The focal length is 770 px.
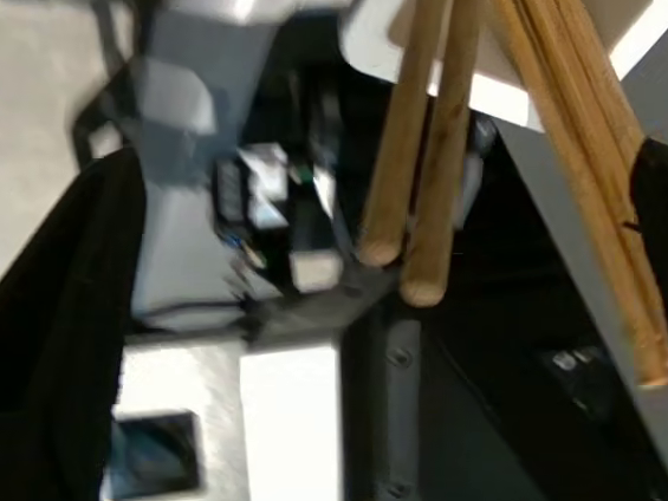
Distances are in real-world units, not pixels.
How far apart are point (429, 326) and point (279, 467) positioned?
12.1cm

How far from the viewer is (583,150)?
18.5 cm

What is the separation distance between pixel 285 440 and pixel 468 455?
0.111m

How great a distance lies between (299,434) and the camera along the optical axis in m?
0.433

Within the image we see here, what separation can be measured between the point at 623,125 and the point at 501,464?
0.198 m

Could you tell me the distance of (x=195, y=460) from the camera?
436mm

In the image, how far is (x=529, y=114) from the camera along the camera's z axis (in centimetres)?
19.8

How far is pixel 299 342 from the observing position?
413 mm

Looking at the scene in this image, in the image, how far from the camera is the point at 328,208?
0.746 metres

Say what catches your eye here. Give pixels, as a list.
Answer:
- chopsticks (425,170)

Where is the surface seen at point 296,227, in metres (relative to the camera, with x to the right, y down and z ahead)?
(-0.039, -0.024, 0.775)

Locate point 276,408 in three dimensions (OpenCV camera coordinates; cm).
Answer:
(-3.2, 8.6, 42.4)

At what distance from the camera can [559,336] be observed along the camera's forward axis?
0.390 m

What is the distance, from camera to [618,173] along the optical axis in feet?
0.587
